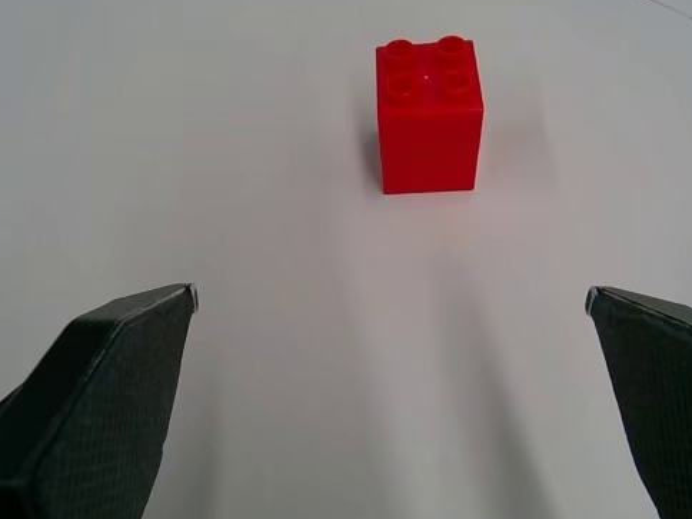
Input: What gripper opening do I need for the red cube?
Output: 3.0 cm.
